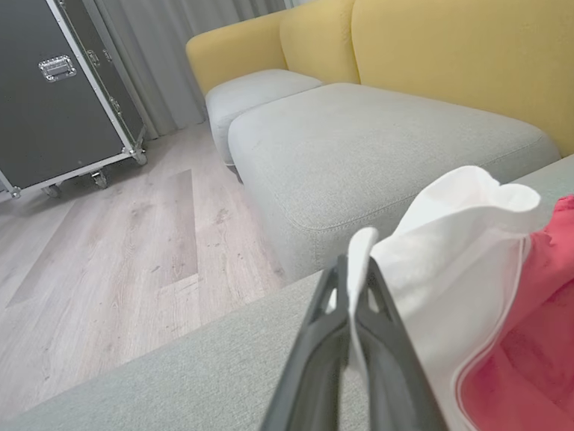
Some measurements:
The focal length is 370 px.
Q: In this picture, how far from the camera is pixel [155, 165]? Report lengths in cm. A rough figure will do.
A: Maybe 260 centimeters.
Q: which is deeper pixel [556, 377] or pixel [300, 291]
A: The farther one is pixel [300, 291].
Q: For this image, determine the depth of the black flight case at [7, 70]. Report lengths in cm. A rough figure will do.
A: 213 centimeters or so.
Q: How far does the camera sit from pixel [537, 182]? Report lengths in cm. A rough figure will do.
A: 45 centimeters.
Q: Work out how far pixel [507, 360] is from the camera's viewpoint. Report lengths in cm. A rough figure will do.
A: 20 centimeters.
